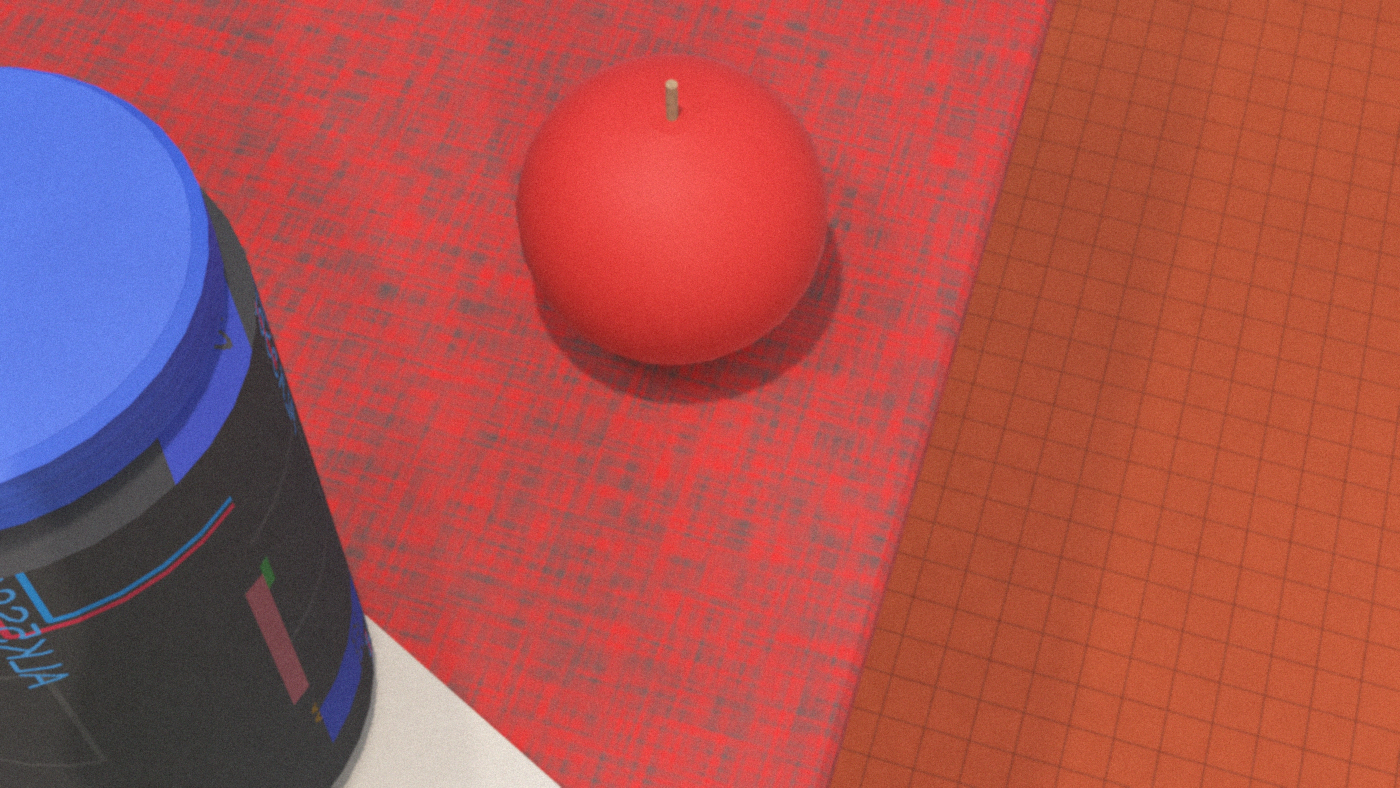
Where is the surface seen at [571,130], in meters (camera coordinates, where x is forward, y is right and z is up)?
(0.405, -0.027, 0.056)

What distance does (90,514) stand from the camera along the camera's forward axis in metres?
0.27

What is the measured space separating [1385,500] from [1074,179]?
28.8 cm

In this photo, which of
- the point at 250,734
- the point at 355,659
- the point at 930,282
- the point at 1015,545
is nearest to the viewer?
the point at 250,734

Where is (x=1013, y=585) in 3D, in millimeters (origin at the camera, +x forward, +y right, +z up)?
(1106, 181, -110)

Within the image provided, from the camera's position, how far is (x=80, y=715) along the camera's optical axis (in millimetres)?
303

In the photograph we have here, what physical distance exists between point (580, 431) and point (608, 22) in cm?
12.4

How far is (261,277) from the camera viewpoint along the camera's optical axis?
45.5 centimetres

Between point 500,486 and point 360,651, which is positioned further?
point 500,486

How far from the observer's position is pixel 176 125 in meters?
0.48

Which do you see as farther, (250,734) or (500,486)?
(500,486)

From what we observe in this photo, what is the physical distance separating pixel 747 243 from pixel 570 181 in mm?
39

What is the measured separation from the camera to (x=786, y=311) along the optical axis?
420 millimetres

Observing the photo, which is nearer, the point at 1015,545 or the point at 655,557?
the point at 655,557

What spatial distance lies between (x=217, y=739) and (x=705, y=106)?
0.16m

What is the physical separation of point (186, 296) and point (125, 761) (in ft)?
0.32

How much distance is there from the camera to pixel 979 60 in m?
0.49

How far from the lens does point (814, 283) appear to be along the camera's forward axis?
0.46 meters

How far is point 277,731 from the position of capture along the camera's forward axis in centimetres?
34.5

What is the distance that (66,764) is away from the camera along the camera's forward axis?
0.32 metres

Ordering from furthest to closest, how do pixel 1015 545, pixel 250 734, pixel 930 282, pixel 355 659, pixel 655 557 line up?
pixel 1015 545 > pixel 930 282 > pixel 655 557 > pixel 355 659 > pixel 250 734

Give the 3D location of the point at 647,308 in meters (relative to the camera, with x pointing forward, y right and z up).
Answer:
(0.402, -0.011, 0.018)

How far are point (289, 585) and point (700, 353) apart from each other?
0.407 feet
